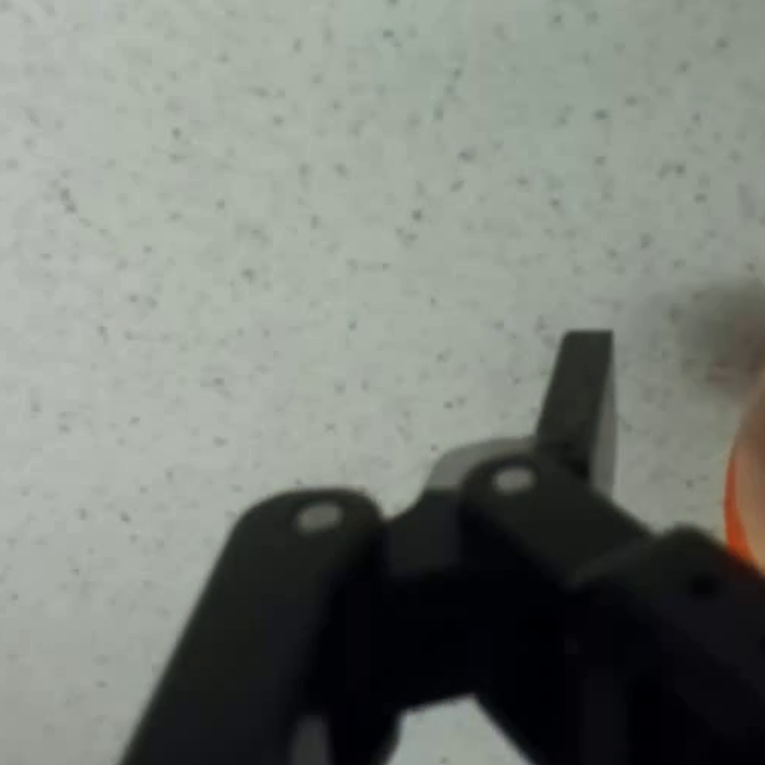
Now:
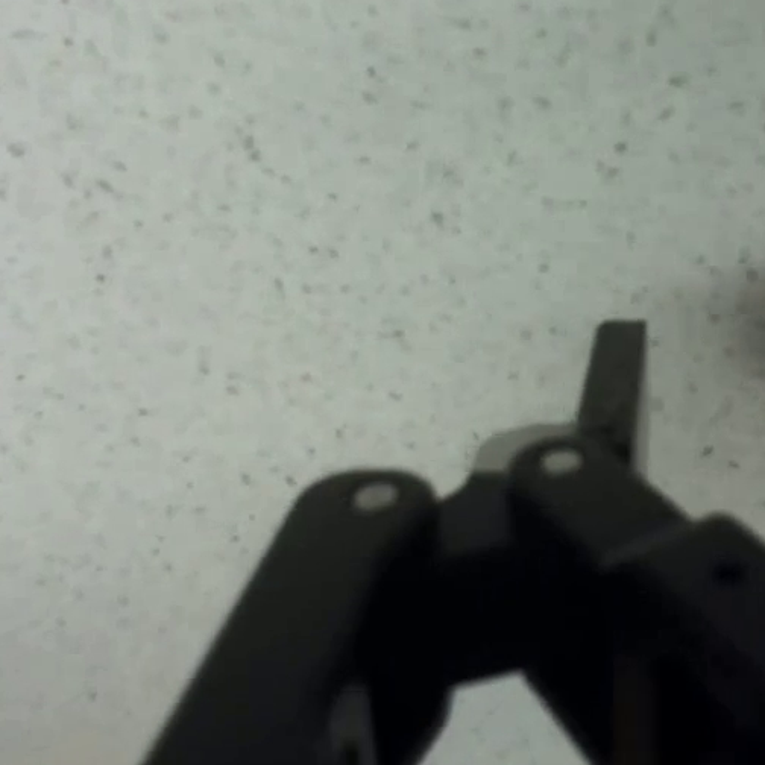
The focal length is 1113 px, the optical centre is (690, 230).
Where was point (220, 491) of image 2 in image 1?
[196, 500]
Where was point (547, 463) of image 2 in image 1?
on the gripper
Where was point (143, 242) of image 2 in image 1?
[122, 250]
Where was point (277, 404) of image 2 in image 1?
[251, 414]
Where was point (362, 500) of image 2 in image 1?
on the gripper
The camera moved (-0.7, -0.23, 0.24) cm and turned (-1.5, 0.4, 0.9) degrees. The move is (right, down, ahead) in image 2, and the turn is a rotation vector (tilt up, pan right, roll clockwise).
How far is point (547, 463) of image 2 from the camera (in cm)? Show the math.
Match in image 1: it moves with the camera, so can't triangulate
Estimated depth ≈ 11.7 cm
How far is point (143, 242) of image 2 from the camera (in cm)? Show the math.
Match in image 1: (122, 250)
Lens distortion: small
Without the rotation = (122, 250) rotated by (1.5, -0.4, -0.9) degrees = (112, 230)
Parallax in x = 112 - 143 = -31 px
Pixels from centre = 112 - 690 = -578 px
Depth = (focal length · move right - pixels from centre · move ahead) / parallax = (1113 · (-0.7) - (-578) · 0.24) / (-31) = (-779.1 - (-138.72)) / (-31) = -640.38 / (-31) = 20.7 cm
